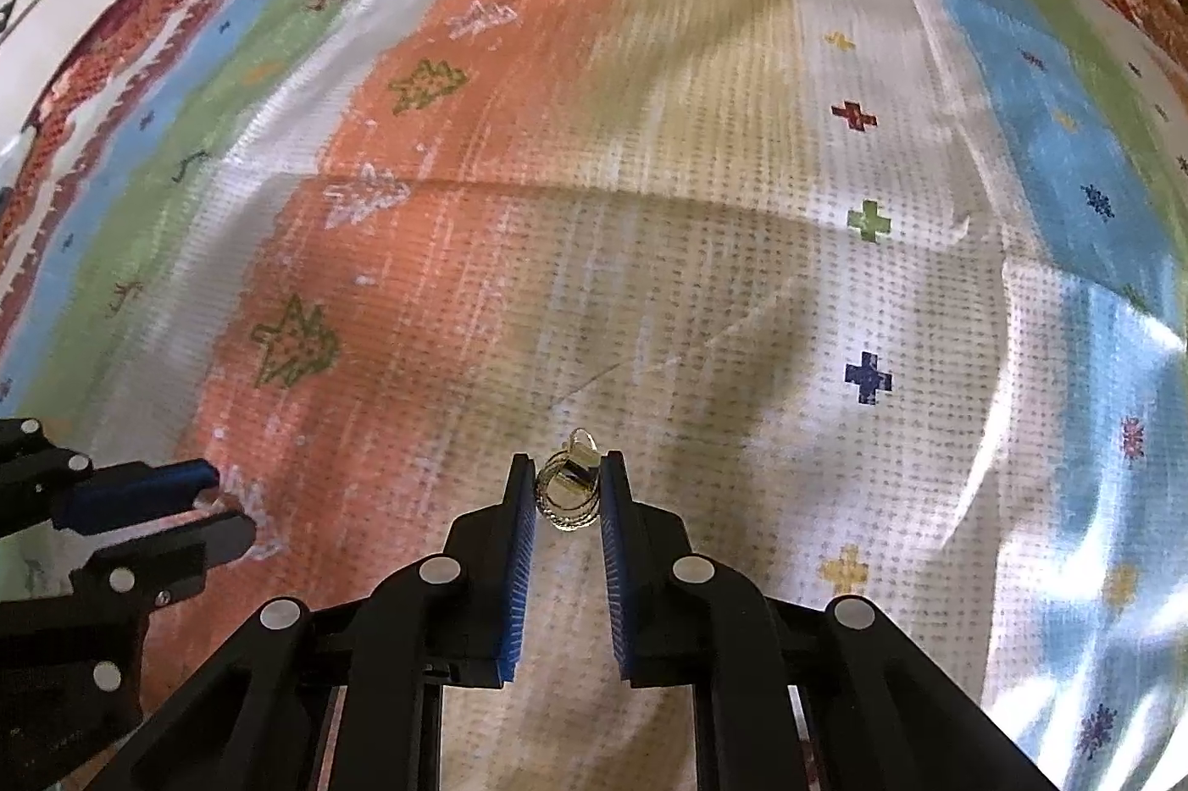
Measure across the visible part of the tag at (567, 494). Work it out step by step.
Physical size ≈ 2.4 cm
Endpoints: (566, 531), (569, 436)
Apparent size = √((569 - 566)² + (531 - 436)²) = 95 px
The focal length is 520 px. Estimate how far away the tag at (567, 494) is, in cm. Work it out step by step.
Distance from the camera = focal length × physical size / apparent size = 520 × 2.4 / 95 = 13.1 cm
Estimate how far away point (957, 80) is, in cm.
18.0
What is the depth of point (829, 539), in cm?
12.3
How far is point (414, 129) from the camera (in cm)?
20.6
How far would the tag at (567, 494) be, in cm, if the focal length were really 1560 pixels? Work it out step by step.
Distance from the camera = focal length × physical size / apparent size = 1560 × 2.4 / 95 = 39.4 cm
